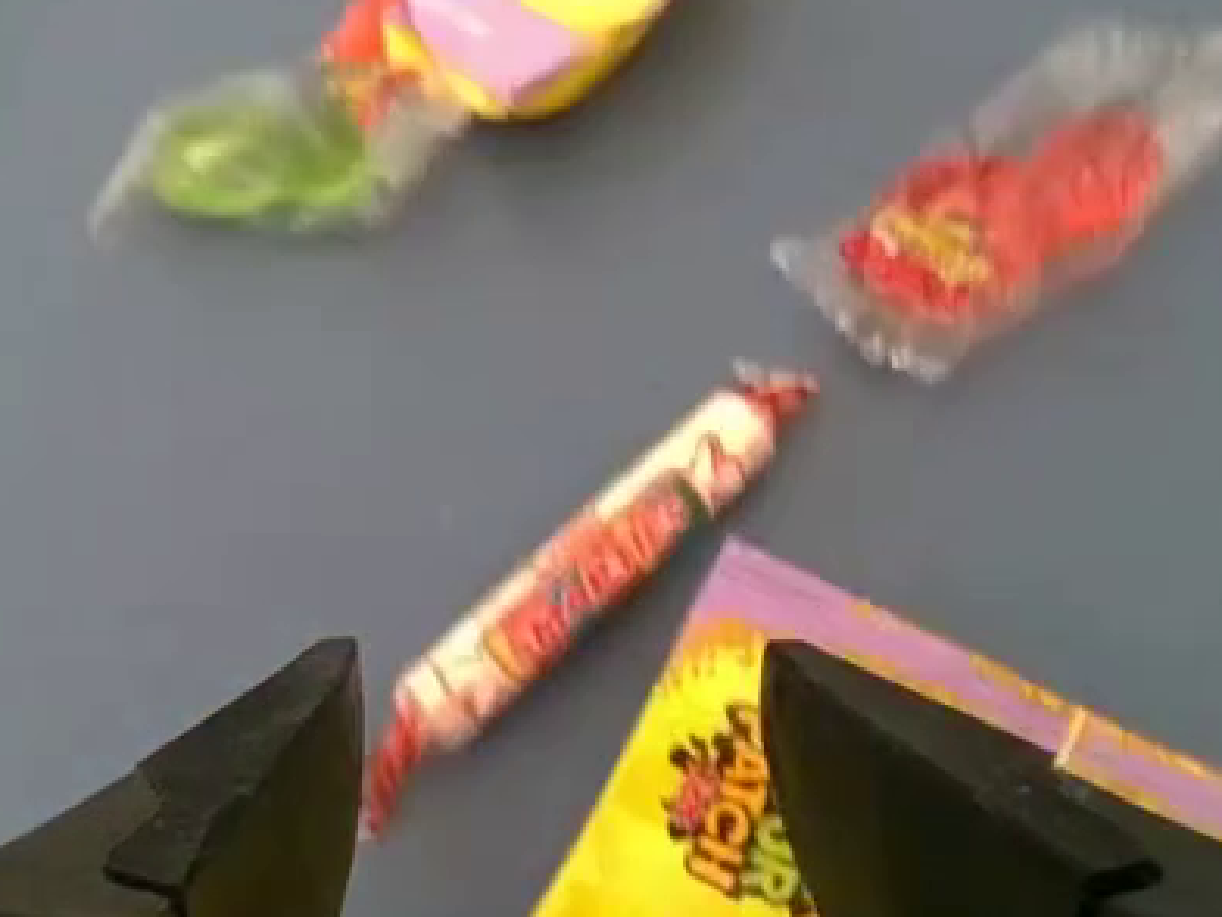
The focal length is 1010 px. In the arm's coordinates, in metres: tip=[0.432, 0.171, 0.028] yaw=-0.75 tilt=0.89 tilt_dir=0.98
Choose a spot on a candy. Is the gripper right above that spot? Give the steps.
Candy: at (509, 640)
Spot straight below the gripper: (596, 774)
Error right in the picture ≈ -0.010 m
Error up in the picture ≈ 0.015 m
Picture right, in the arm's axes = (cos(yaw), sin(yaw)) = (cos(-0.75), sin(-0.75)) = (0.732, -0.682)
Picture up, in the arm's axes = (-sin(yaw), cos(yaw)) = (0.682, 0.732)
Move = error right × picture right + error up × picture up = -0.010 × (0.732, -0.682) + 0.015 × (0.682, 0.732) = (0.003, 0.018) m
New position = tip + move = (0.432, 0.171) + (0.003, 0.018) = (0.435, 0.189) m
Distance to move = √(0.003² + 0.018²) = 0.018 m
Lined up (within 0.02 m)? 0.018 < 0.02, so yes
